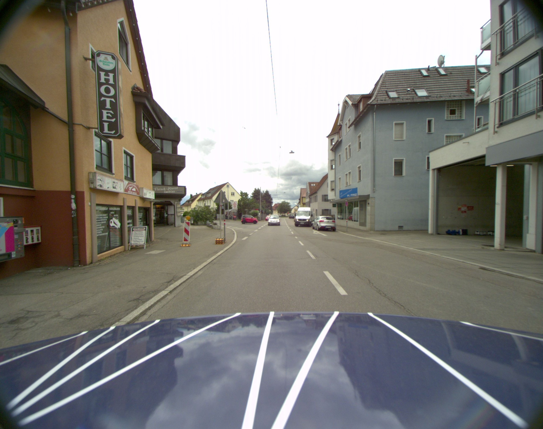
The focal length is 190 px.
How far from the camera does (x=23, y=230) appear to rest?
5.22 meters

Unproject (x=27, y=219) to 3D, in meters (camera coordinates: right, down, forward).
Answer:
(-6.91, 0.09, 5.37)

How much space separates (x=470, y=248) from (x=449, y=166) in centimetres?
570

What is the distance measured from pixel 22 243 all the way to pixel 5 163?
6.76ft

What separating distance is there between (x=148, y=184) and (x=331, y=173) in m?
23.5

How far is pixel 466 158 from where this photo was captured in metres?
10.7

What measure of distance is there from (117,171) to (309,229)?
16542mm

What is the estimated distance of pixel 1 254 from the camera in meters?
4.39

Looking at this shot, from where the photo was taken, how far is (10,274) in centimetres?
492

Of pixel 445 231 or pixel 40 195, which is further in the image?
pixel 445 231

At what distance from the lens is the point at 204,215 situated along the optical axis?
21.8m

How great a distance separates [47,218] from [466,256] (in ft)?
47.7

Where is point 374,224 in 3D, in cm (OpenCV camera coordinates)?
(879, 68, 1644)

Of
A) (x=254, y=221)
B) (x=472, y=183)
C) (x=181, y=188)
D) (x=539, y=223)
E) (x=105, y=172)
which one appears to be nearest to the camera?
(x=105, y=172)

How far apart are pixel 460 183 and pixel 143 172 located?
66.2 feet

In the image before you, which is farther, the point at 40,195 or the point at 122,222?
the point at 122,222

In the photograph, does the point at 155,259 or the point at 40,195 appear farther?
the point at 155,259

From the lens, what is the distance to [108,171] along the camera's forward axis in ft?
23.9

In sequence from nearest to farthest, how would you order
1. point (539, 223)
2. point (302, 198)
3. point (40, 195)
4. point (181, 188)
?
1. point (40, 195)
2. point (539, 223)
3. point (181, 188)
4. point (302, 198)

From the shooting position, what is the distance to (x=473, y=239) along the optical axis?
11481mm

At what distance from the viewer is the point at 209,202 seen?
6770 cm

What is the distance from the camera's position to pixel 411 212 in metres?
16.2

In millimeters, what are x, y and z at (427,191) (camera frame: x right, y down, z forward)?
(13069, -2116, 16074)
